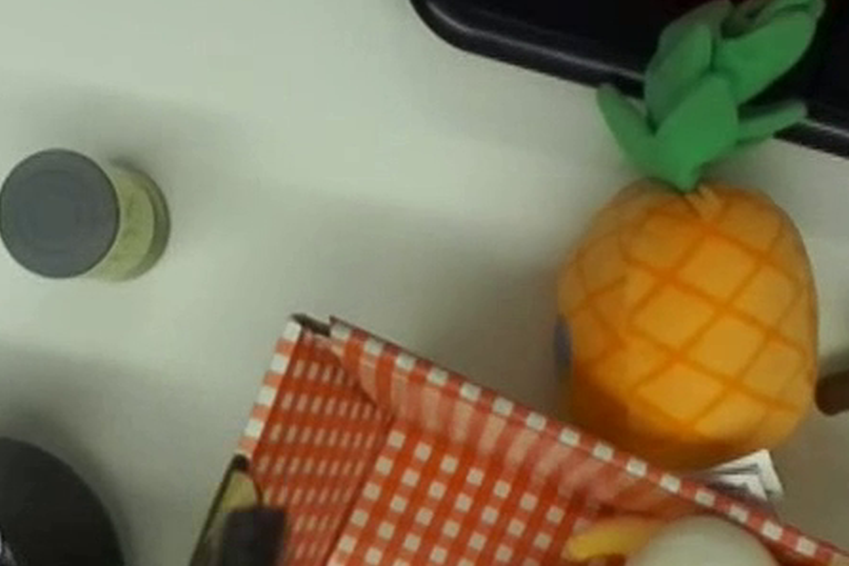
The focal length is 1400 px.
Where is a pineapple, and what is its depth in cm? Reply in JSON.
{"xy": [684, 273], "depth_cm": 41.8}
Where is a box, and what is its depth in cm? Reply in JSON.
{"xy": [438, 486], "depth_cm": 50.3}
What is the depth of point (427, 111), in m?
0.504
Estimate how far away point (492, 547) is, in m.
0.501
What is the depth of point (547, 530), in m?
0.499
